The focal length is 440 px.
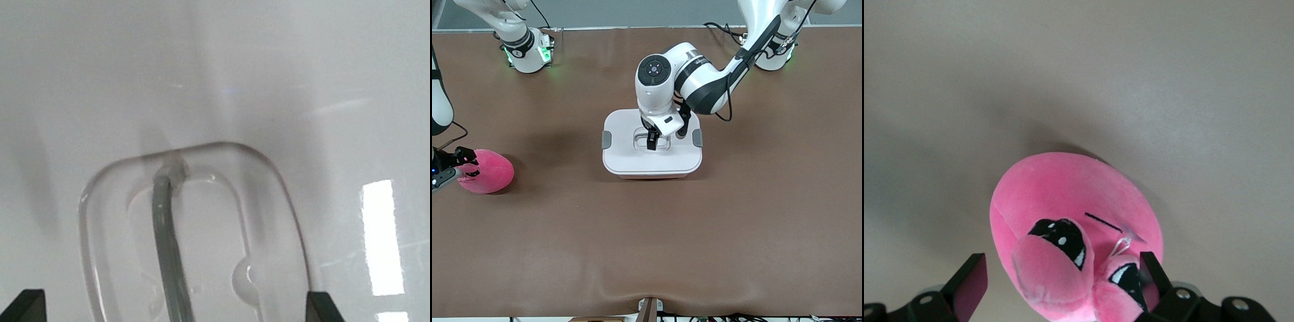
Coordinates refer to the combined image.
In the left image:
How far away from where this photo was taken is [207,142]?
0.18 m

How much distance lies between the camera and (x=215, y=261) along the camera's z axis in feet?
0.62

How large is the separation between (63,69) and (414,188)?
15.0 cm

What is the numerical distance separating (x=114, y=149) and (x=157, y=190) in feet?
0.08

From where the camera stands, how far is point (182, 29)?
0.17 meters

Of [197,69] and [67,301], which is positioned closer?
[197,69]

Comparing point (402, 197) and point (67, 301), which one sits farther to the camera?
point (67, 301)

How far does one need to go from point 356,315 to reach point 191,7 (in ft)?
0.47

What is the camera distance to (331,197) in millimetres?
181

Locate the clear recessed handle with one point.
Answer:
(173, 248)

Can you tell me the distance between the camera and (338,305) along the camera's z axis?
18.9 cm

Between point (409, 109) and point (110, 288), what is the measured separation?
0.15 metres

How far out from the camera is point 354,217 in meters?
0.18

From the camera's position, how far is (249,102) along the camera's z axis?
6.93 inches

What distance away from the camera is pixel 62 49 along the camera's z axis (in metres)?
0.18

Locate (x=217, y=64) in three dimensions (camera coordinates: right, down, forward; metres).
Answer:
(0.001, -0.038, 0.174)

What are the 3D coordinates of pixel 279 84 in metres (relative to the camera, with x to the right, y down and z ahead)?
(0.025, -0.030, 0.174)
